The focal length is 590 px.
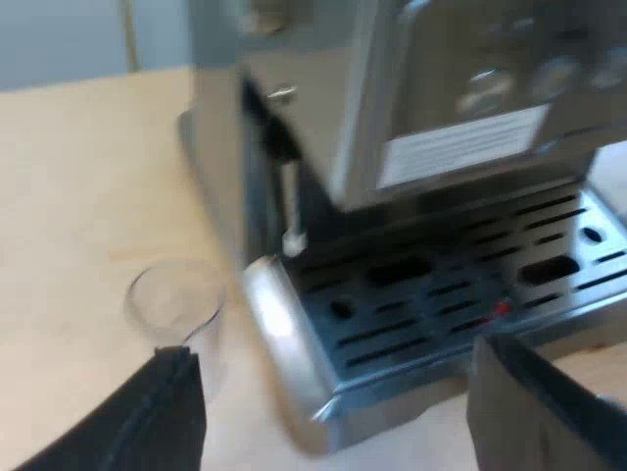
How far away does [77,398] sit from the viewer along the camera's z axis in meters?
0.41

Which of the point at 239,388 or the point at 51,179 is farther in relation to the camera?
the point at 51,179

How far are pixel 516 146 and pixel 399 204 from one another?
0.20m

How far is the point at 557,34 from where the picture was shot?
0.21 meters

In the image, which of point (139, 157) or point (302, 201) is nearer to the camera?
point (302, 201)

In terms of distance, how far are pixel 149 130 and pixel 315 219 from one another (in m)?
0.26

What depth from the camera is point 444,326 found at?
16.15 inches

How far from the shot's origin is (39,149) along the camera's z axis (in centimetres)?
55.2

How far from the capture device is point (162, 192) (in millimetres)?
535

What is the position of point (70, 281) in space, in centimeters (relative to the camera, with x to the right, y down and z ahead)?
(-19.6, 2.4, 46.7)

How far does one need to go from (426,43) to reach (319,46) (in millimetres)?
45

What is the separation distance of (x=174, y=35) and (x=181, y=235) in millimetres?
322

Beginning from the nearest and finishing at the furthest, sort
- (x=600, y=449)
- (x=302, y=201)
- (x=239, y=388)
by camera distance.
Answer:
(x=600, y=449)
(x=302, y=201)
(x=239, y=388)

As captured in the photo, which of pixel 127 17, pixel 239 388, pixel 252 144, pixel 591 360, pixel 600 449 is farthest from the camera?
pixel 127 17

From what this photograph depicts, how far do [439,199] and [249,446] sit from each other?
0.23m

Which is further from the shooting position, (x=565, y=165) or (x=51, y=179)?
(x=51, y=179)

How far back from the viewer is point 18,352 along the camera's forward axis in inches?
16.76

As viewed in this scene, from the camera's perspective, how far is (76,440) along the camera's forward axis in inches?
3.19

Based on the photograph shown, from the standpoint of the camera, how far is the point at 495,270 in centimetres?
44.6

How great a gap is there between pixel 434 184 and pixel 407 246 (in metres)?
0.21

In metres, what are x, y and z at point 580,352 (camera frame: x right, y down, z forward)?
(0.206, 0.081, 0.476)

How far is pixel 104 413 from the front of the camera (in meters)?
0.09

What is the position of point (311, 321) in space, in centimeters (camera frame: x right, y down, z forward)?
(-0.7, 4.8, 40.0)
